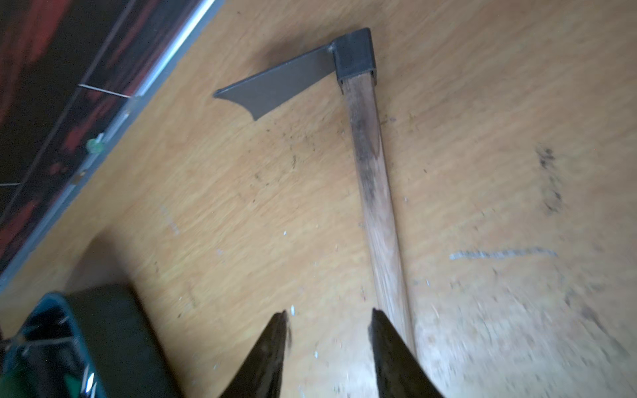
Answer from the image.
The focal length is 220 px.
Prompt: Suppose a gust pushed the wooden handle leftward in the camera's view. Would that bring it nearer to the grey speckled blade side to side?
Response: Yes

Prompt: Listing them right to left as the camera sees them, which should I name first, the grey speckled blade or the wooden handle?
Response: The wooden handle

